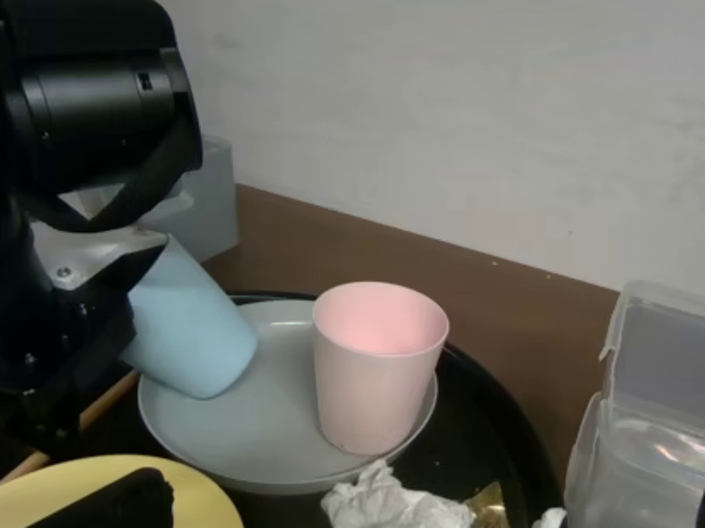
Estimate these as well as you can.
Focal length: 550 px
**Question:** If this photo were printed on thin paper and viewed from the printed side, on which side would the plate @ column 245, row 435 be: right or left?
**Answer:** Left.

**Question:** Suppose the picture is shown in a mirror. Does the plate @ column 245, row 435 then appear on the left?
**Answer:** No.

